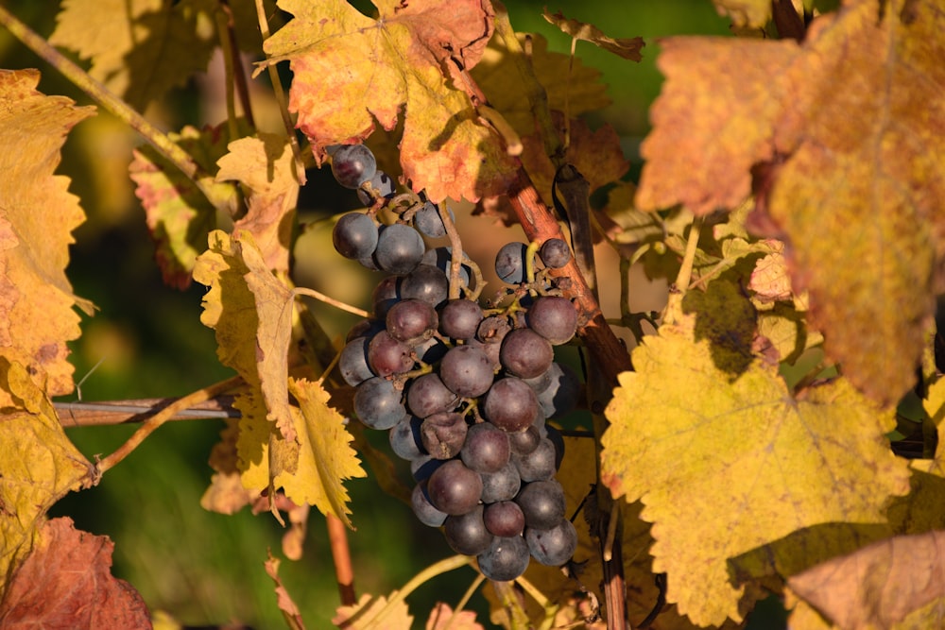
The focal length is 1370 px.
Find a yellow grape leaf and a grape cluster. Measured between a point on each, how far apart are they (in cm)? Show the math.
Yellow grape leaf: pixel (180, 200), depth ≈ 48.2 cm
Grape cluster: pixel (464, 380), depth ≈ 35.7 cm
Gap across the image ≈ 11.6 cm
Depth gap = 48.2 − 35.7 = 12.5 cm
Total distance = √(gap across the image² + depth gap²) = √(11.6² + 12.5²) = 17.1 cm
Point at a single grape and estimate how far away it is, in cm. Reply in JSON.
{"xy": [455, 487], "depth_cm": 36.5}
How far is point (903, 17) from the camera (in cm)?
30.7
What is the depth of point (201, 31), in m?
0.504
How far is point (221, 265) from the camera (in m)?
0.391
